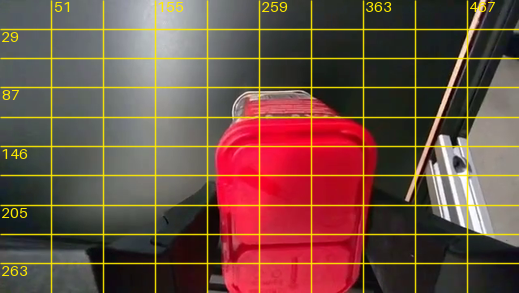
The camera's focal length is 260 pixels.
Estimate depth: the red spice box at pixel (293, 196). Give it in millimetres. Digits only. 80
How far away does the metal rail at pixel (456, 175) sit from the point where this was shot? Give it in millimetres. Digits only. 159
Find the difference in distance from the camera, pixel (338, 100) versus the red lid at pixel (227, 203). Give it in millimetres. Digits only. 85
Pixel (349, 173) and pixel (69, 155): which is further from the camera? pixel (69, 155)
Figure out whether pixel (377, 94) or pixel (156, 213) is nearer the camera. pixel (377, 94)
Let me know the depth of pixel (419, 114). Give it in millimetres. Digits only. 170
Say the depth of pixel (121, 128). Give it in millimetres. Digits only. 167
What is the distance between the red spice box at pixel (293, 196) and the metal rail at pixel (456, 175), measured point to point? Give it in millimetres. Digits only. 135
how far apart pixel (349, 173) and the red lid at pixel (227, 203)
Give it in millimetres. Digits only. 38
